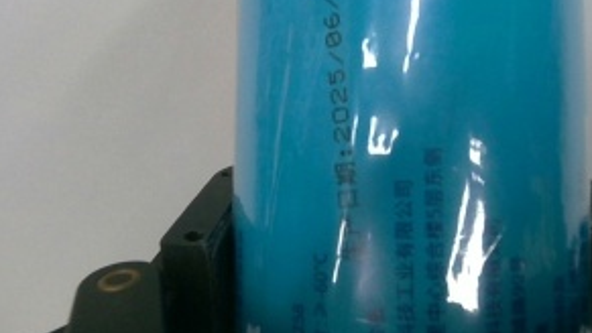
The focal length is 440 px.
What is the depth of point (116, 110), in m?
0.118
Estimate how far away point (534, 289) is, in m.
0.059
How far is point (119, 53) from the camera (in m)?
0.119
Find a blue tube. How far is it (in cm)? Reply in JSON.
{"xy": [411, 179], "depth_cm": 5.6}
